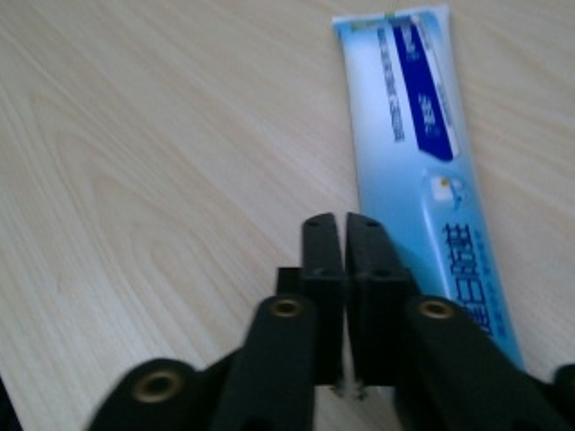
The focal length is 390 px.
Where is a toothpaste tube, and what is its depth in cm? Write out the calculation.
Location: (417, 189)
Edge pixels: (362, 206), (475, 182)
Span in the image = √((475 - 362)² + (206 - 182)²) = 116 px
Physical span ≈ 4.2 cm
Depth = focal length · physical span / span in the image = 390 · 4.2 / 116 = 14.1 cm
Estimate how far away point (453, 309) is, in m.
0.069
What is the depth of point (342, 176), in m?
0.167
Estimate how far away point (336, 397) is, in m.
0.120
